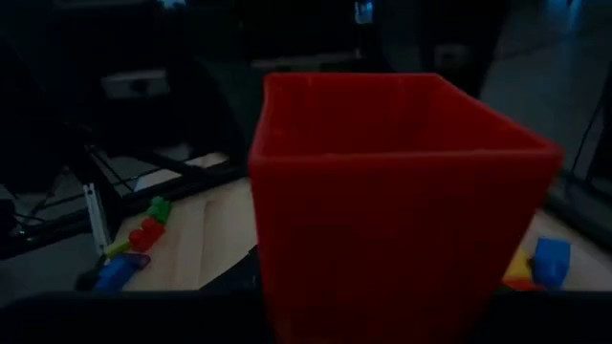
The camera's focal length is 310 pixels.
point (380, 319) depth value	6.2 centimeters
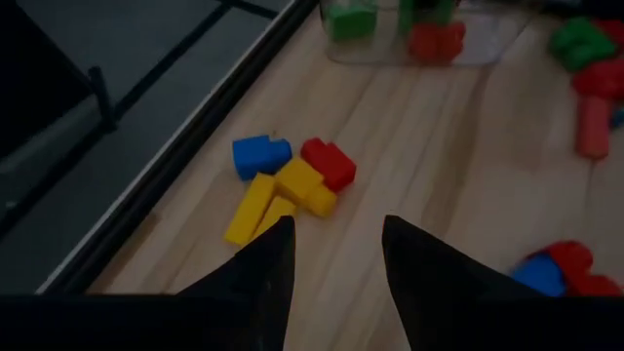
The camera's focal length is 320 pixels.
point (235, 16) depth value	176.2 centimeters
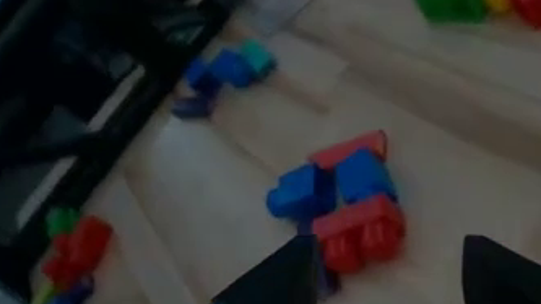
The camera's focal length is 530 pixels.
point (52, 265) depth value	67.2 centimeters
